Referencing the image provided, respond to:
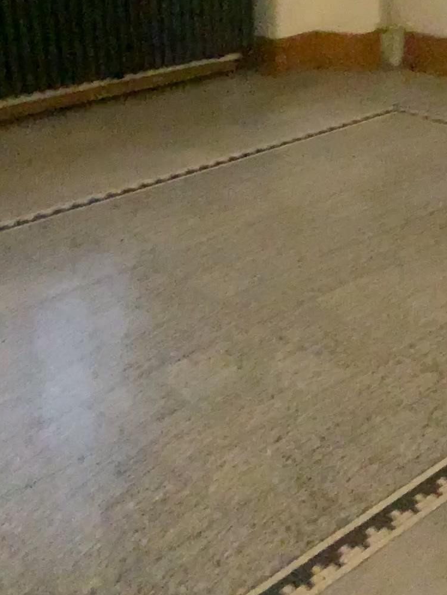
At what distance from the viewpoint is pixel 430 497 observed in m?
2.19

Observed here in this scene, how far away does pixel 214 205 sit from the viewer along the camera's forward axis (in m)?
3.81

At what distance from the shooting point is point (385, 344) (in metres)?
2.81

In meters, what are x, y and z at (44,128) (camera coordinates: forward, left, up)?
(4.76, 0.90, 0.84)

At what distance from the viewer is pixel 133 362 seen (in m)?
2.78

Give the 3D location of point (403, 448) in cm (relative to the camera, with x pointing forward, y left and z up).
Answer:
(236, -44, -37)

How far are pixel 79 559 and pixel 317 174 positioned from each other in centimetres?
239

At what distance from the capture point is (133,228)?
3.64 m

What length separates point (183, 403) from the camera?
2.59 metres

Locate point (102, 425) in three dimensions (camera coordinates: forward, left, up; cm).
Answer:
(251, 31, -33)

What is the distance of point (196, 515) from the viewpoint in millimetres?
2181

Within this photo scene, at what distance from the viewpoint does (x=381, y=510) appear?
2.16 metres

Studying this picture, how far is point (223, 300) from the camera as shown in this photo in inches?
122
